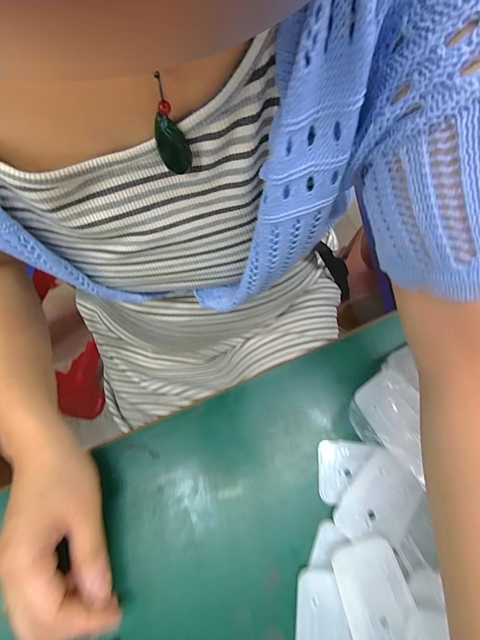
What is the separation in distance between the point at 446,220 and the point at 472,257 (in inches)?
0.77

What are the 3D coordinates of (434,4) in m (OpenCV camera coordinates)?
(0.065, -0.106, 0.106)

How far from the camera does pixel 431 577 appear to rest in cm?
22.5

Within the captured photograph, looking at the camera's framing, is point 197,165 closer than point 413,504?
Yes

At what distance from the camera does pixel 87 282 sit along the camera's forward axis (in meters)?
0.242

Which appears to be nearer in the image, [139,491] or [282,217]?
[282,217]

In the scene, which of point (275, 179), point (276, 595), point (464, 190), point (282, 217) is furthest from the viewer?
point (276, 595)

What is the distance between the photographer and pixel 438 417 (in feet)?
0.571

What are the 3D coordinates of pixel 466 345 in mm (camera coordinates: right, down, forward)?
(111, 12, 160)

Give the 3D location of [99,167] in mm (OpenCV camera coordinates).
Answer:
(-77, -83, 172)

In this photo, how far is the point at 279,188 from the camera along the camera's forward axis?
16.3cm

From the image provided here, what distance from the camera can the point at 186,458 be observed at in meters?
0.266

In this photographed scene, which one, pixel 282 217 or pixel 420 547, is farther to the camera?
pixel 420 547

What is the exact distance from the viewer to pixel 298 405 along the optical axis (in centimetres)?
28.0

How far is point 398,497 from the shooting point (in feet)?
0.789

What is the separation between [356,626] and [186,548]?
0.400ft

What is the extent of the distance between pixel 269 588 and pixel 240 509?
2.04 inches

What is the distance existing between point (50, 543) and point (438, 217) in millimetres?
279

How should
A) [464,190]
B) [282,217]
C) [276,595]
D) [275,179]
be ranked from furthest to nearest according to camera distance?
[276,595], [282,217], [275,179], [464,190]

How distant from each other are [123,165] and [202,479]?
231 mm

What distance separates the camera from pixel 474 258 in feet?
0.450

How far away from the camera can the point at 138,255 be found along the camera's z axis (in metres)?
0.229
